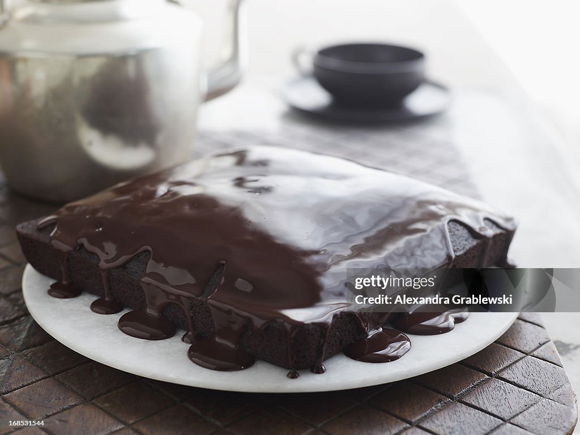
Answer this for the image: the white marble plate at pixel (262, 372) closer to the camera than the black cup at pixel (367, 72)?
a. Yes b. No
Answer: a
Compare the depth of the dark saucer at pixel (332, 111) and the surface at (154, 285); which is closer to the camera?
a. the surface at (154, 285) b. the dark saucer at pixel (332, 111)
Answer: a
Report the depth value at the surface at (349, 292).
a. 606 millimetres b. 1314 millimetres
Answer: a
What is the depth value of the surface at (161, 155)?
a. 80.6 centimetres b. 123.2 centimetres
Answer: a
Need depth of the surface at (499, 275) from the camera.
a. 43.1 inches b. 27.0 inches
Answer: b
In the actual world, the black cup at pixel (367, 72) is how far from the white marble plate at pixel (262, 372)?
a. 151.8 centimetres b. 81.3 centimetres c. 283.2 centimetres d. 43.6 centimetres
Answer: d
